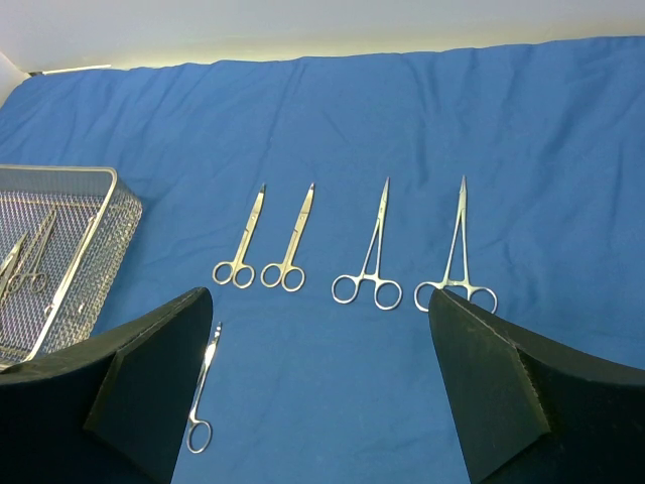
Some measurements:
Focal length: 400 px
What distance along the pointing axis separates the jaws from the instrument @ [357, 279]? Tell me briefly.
Estimated 15.4 cm.

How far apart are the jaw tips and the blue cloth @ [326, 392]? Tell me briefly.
Approximately 25.3 cm.

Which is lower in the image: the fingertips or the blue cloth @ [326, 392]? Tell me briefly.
The blue cloth @ [326, 392] is lower in the image.

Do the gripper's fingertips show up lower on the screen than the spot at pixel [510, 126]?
Yes.

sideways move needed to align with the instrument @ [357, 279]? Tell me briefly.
Approximately 4.1 cm right.

